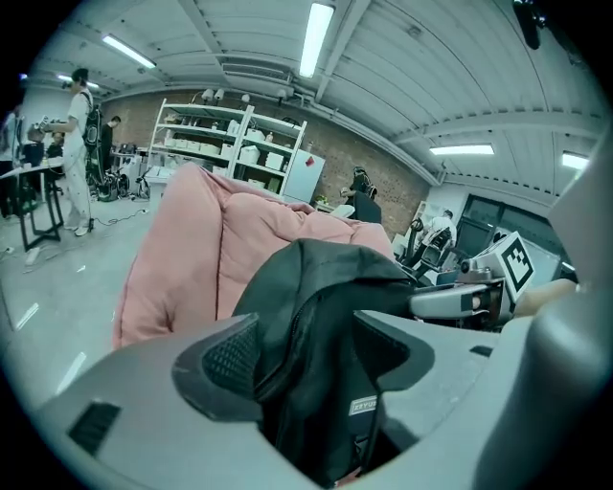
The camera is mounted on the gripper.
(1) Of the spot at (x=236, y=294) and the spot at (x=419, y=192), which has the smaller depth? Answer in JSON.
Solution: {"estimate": "spot at (x=236, y=294)"}
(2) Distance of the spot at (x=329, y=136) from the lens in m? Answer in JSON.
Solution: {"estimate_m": 2.8}
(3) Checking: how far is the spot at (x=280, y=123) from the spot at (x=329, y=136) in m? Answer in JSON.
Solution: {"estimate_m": 1.3}
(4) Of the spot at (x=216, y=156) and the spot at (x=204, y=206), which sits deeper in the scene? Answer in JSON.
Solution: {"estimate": "spot at (x=216, y=156)"}
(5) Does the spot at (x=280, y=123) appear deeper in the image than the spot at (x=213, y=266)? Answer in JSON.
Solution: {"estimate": true}
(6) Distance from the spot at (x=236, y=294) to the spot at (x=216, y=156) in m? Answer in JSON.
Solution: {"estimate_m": 3.0}
